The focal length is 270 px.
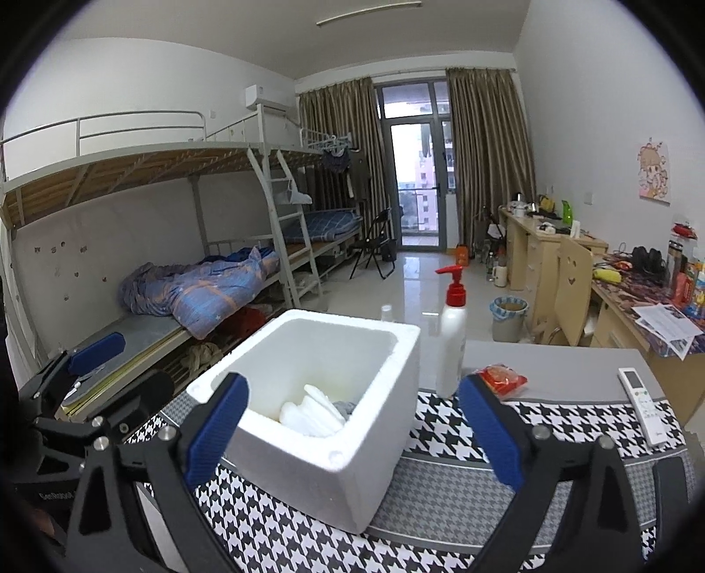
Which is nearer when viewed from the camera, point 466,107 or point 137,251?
point 137,251

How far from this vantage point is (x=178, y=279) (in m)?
1.51

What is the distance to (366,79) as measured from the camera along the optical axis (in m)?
2.95

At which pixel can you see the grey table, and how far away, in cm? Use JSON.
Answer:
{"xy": [551, 366], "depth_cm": 38.6}

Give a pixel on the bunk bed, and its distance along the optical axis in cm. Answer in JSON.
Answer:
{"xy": [147, 333], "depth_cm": 126.1}

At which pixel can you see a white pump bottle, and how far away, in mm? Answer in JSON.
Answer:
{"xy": [452, 340], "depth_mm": 336}

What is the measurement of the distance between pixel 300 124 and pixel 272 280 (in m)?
3.06

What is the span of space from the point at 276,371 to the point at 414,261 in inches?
133.68

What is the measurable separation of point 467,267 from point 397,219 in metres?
1.33

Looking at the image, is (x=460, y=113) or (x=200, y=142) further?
(x=460, y=113)

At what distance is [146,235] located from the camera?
5.911 feet

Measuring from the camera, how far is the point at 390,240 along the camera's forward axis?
131.82 inches

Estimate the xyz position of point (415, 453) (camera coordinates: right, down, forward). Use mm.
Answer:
(80, 195, 298)

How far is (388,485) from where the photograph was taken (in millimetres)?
260

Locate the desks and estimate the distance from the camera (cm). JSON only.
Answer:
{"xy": [538, 251], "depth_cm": 147.8}

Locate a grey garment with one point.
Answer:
(346, 407)

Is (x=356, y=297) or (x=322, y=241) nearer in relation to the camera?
(x=356, y=297)

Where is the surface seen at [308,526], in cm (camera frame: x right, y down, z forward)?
(-4.8, 24.5, 21.5)

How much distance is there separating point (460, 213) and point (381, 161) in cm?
130.9

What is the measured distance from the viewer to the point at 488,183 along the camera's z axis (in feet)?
9.95

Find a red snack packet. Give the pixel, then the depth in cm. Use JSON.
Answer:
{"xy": [502, 377], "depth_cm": 36.3}

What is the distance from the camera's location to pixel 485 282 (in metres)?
2.65

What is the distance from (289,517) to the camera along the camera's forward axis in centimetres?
22.5
